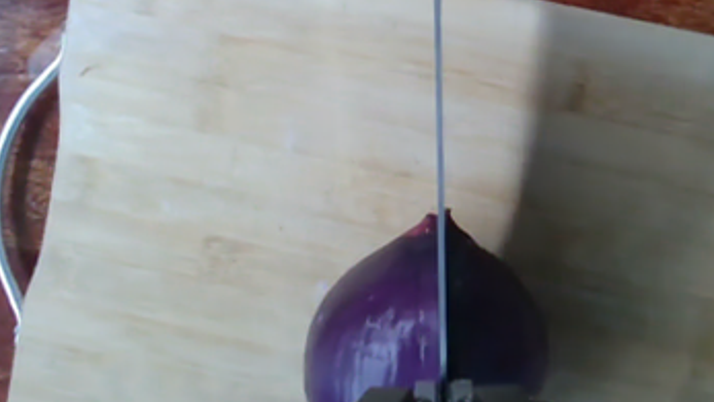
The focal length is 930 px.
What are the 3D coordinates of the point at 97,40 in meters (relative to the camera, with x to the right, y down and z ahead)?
(-0.102, -0.064, 0.381)

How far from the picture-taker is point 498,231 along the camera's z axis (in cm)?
36.1

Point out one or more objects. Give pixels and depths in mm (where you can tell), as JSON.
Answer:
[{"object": "bamboo board", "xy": [208, 194], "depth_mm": 383}, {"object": "knife", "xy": [439, 153]}]

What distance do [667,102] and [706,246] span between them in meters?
0.058

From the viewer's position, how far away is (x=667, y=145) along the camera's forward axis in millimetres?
342

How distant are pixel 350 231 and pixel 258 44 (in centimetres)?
8.2

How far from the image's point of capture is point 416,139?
14.25 inches

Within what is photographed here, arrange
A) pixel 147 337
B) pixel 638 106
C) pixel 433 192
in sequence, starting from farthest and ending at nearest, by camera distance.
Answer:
pixel 147 337 > pixel 433 192 > pixel 638 106

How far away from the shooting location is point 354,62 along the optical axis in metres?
0.362

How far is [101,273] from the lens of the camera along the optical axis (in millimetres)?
399

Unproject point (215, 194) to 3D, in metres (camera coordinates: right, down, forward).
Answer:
(-0.056, -0.003, 0.383)

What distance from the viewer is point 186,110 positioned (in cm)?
37.9

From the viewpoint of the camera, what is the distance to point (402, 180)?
366 millimetres

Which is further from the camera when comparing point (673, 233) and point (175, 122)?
point (175, 122)

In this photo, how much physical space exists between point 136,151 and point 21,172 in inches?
2.43

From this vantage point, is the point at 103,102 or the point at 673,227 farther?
the point at 103,102

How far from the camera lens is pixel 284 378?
390 millimetres

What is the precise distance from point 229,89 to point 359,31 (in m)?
0.057
